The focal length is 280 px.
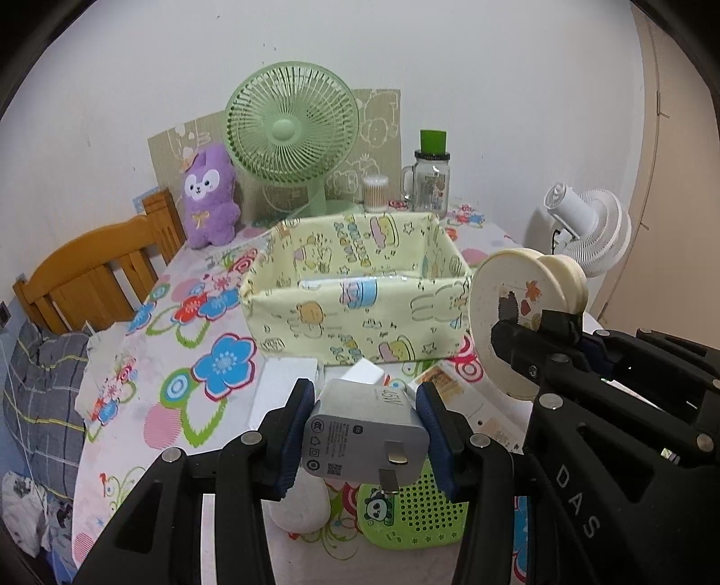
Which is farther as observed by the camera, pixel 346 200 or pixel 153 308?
pixel 346 200

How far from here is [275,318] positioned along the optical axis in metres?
0.225

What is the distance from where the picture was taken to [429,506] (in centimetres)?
16.3

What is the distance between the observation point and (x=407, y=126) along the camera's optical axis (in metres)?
0.529

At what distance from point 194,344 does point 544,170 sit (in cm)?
96.6

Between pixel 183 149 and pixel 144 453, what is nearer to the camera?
pixel 144 453

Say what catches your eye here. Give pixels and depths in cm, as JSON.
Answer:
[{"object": "green perforated panda gadget", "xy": [414, 518], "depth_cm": 15.7}, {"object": "grey-white plug-in charger", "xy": [365, 432], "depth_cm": 9.3}, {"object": "green fan", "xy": [293, 131], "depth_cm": 32.5}, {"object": "yellow cartoon-print fabric box", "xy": [360, 320], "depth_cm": 22.7}, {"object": "discs", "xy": [518, 311], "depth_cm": 11.7}]

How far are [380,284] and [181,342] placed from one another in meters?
0.283

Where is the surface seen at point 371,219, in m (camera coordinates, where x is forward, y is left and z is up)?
(0.324, -0.011, 0.116)

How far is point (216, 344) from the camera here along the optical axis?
308 mm

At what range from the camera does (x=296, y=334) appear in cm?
24.1

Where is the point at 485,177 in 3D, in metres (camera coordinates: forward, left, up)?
(0.634, -0.334, 0.373)

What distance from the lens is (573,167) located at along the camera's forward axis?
0.621m

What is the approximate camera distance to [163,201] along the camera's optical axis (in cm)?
47.9

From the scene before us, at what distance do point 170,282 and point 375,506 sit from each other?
1.638 feet

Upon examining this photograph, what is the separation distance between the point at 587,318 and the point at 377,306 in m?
0.322

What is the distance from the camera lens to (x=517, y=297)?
11.5 centimetres

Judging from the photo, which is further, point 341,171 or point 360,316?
point 341,171
